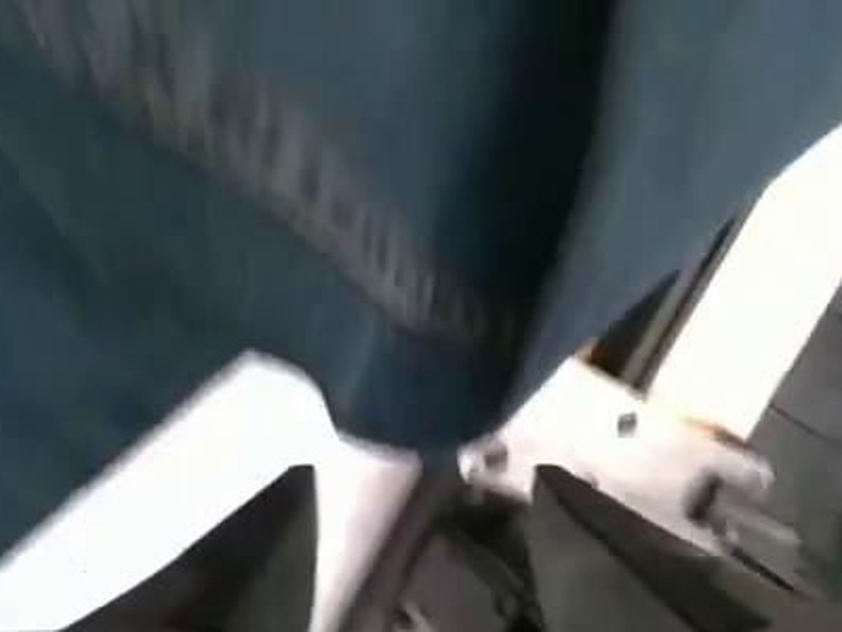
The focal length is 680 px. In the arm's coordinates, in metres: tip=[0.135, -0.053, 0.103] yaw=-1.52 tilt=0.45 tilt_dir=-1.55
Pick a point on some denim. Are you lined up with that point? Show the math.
Denim: pixel (41, 199)
Spot straight below the gripper: (228, 320)
Error right in the image ~ -0.047 m
Error up in the image ~ 0.037 m
Image right, in the arm's axes = (cos(yaw), sin(yaw)) = (cos(-1.52), sin(-1.52)) = (0.051, -0.999)
Image up, in the arm's axes = (-sin(yaw), cos(yaw)) = (0.999, 0.051)
Move = error right * image right + error up * image up = -0.047 * (0.051, -0.999) + 0.037 * (0.999, 0.051) = (0.035, 0.049) m
Goal = tip + move = (0.135, -0.053) + (0.035, 0.049) = (0.170, -0.004) m
Length of the move = sqrt(0.035**2 + 0.049**2) = 0.060 m
Lined up (within 0.02 m)? 0.060 >= 0.02, so no
